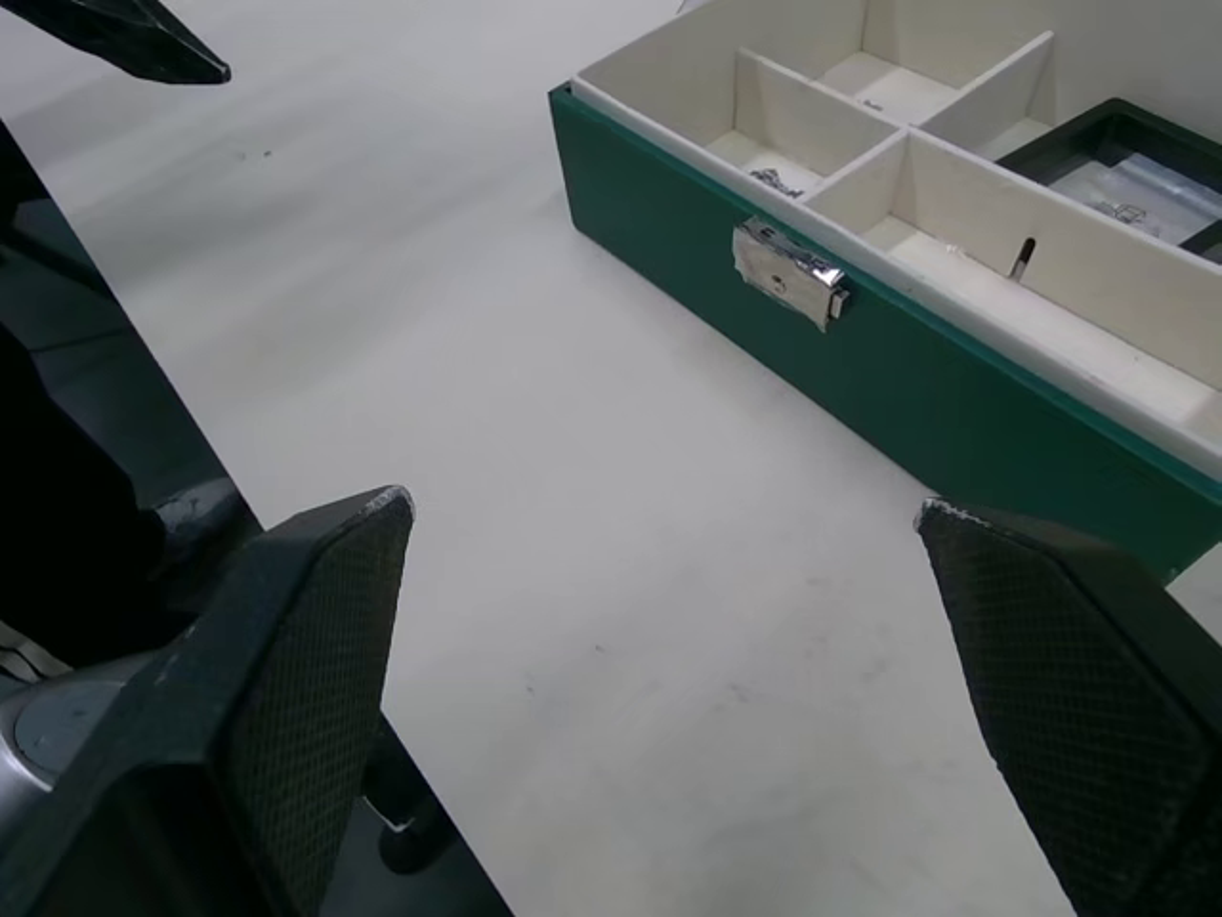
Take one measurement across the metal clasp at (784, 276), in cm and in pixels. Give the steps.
True size: about 1.5 cm
Endpoints: (772, 296), (801, 249)
Apparent size = sqrt((801 - 772)^2 + (296 - 249)^2) = 55 px
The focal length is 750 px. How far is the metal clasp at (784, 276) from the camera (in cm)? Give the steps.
Depth = focal length * true size / apparent size = 750 * 1.5 / 55 = 20.5 cm
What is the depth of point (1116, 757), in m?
0.07
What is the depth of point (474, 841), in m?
0.18
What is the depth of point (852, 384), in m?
0.21
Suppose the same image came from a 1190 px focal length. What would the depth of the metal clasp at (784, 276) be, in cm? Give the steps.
Depth = focal length * true size / apparent size = 1190 * 1.5 / 55 = 32.5 cm
